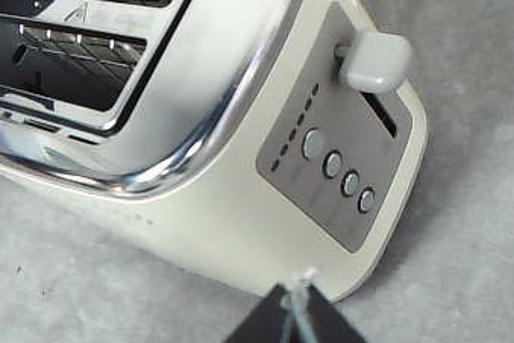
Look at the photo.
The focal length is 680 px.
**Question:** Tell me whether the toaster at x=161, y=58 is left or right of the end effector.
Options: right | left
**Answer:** left

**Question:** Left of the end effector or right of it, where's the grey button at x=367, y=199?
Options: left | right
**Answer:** right

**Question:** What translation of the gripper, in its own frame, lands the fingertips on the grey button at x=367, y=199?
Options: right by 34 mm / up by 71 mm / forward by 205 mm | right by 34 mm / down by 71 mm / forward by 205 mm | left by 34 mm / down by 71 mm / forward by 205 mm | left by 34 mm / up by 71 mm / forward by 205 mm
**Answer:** right by 34 mm / down by 71 mm / forward by 205 mm

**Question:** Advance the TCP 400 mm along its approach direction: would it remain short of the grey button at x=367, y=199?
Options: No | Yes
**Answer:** No

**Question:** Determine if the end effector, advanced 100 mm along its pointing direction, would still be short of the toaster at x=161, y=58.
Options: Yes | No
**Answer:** Yes

